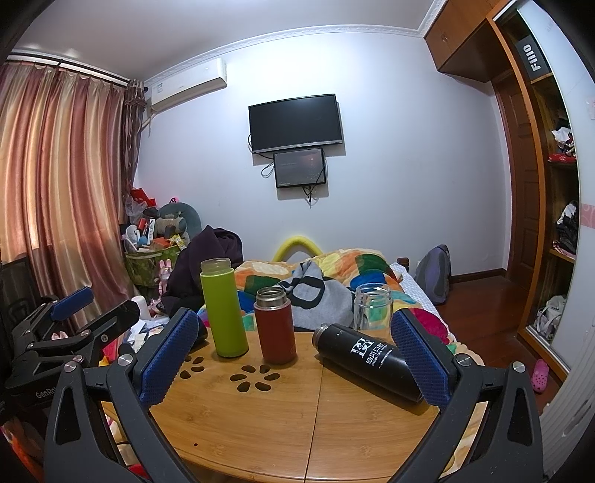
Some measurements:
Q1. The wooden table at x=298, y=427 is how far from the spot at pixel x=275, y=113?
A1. Approximately 197 cm.

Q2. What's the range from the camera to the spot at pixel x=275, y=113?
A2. Looks like 167 cm.

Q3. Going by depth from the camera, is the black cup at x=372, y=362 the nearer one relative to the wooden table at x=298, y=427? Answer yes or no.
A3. no

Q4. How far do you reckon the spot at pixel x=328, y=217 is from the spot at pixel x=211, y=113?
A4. Roughly 146 cm.

